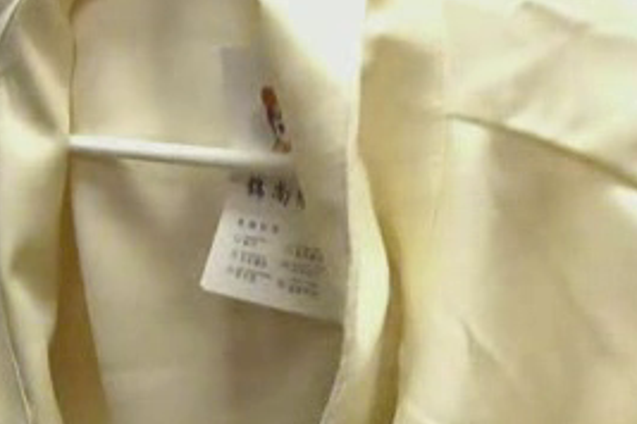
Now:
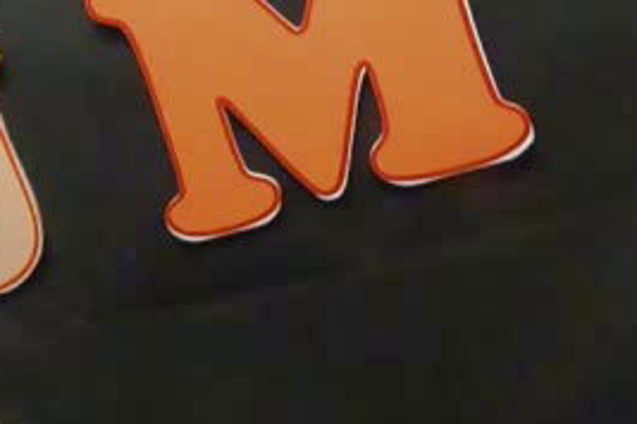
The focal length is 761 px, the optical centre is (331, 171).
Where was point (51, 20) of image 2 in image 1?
out of view
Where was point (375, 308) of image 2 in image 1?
hidden
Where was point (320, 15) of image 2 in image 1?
hidden
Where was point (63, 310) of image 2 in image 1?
hidden
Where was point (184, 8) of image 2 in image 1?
out of view
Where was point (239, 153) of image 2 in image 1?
hidden
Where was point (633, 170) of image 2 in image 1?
out of view
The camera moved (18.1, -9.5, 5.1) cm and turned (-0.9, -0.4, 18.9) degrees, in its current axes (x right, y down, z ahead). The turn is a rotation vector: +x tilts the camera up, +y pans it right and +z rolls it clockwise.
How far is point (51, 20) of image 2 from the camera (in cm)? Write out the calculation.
Same point in image 1: out of view, so can't triangulate
Depth ≈ 71.3 cm
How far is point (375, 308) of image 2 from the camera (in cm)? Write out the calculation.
Same point in image 1: hidden, so can't triangulate
Depth ≈ 73.3 cm
